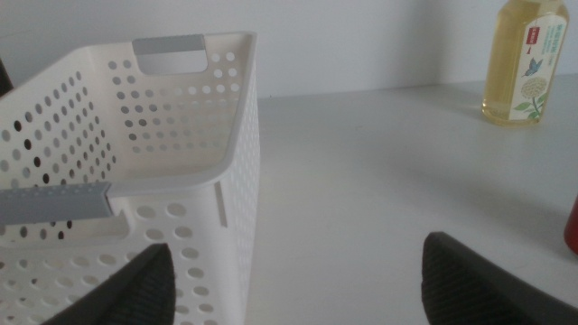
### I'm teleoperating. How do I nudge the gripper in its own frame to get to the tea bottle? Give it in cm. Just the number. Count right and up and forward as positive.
[25.8, 1.4, 35.5]

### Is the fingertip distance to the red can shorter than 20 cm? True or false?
false

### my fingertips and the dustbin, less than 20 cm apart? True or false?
false

